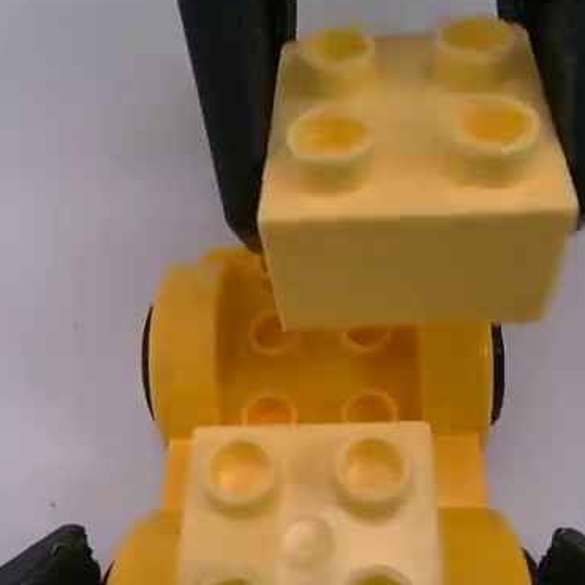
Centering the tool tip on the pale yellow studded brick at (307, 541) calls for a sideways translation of 0.1 centimetres left.
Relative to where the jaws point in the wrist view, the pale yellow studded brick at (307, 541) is 1.9 centimetres up.
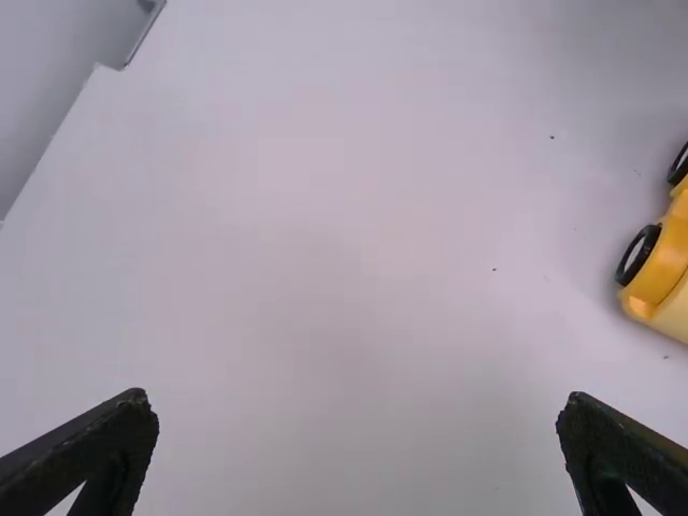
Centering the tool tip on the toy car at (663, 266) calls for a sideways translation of 11.2 centimetres right.
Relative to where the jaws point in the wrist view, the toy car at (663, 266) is 0.5 centimetres up.
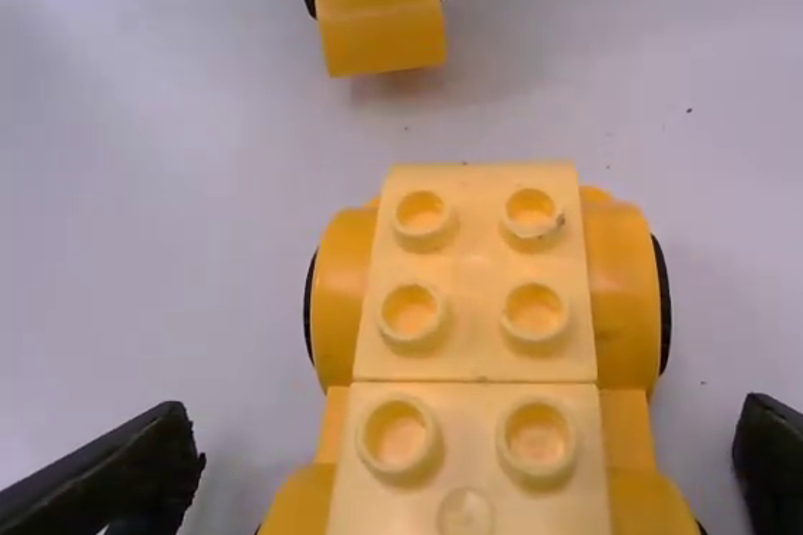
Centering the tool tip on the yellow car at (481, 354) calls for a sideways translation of 0.2 centimetres right.
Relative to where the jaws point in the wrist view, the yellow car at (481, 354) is 2.5 centimetres up.
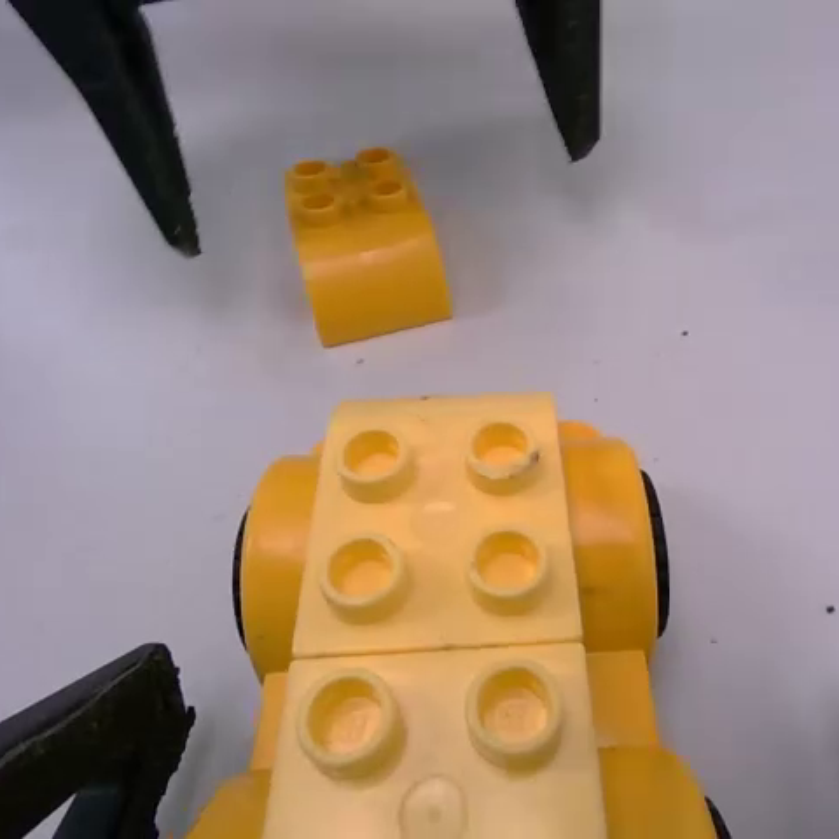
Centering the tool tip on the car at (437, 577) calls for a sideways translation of 0.9 centimetres left.
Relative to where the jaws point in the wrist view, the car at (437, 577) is 2.1 centimetres up.
